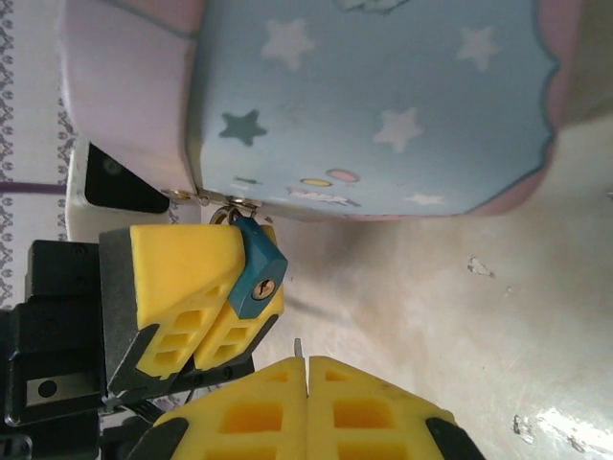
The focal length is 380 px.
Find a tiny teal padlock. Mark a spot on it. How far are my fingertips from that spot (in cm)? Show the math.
Where the fingertips would meet: at (309, 376), depth ≈ 9.3 cm
Tiny teal padlock: at (259, 283), depth ≈ 11.7 cm
Ahead = object depth − fingertip depth = 11.7 − 9.3 = 2.4 cm
Right of the fingertips ≈ -1.5 cm
Down from the fingertips ≈ -2.0 cm
Distance = √(ahead² + right² + down²) = √(2.4² + (-1.5)² + (-2.0)²) = 3.5 cm
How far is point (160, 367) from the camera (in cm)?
13.4
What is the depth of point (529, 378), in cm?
11.8
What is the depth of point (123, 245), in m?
0.128
